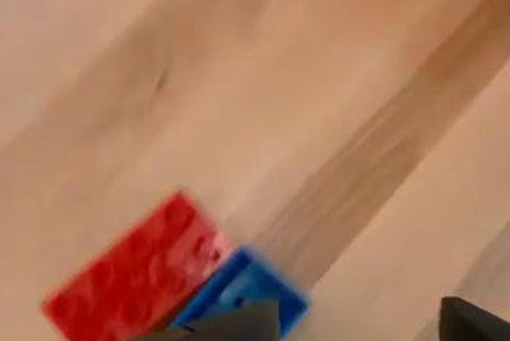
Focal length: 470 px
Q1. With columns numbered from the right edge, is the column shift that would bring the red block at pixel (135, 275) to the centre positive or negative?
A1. negative

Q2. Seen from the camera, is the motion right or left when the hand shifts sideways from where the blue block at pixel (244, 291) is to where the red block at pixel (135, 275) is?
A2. left

